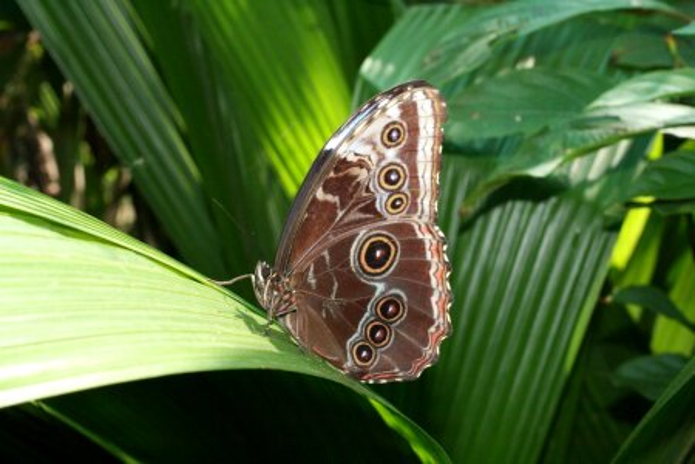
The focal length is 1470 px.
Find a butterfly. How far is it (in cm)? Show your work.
Pixel: (368, 245)
Edge pixels: (346, 371), (396, 87)
Size in pixels = sqrt((396 - 346)**2 + (371 - 87)**2) = 288 px
True size ~ 8.1 cm
Distance from the camera = focal length * true size / size in pixels = 1470 * 8.1 / 288 = 41.3 cm
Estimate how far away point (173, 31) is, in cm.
48.6
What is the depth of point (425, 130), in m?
0.40
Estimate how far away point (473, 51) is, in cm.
41.9
